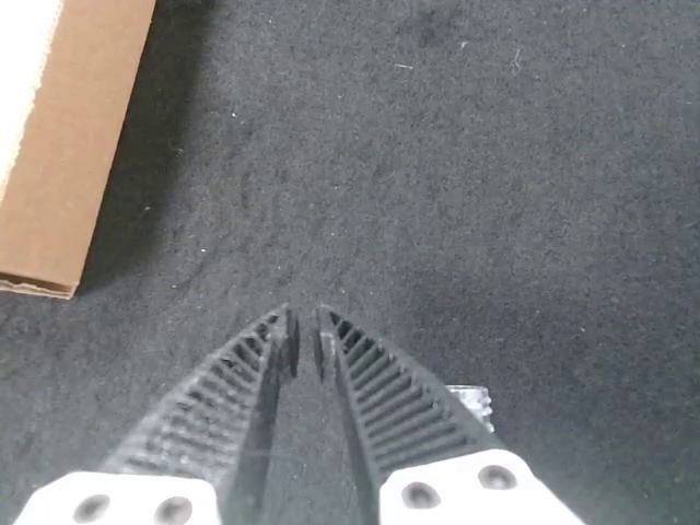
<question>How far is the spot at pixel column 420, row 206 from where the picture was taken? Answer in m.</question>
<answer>around 0.182 m</answer>
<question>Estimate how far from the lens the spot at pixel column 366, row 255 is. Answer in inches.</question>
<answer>around 7.1 in</answer>
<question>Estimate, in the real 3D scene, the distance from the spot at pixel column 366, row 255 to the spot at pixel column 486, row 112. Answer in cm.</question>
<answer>around 7.1 cm</answer>
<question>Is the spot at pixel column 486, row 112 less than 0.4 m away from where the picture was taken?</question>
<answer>yes</answer>
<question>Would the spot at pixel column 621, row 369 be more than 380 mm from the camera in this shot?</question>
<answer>no</answer>
